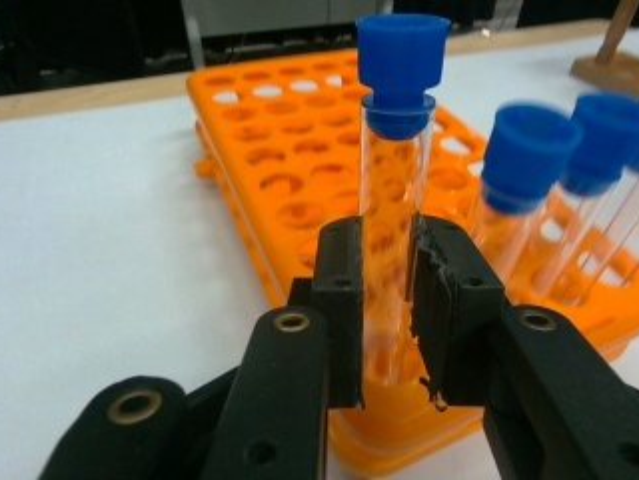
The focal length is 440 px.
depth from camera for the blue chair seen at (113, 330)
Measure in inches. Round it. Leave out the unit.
No blue chair in this image.
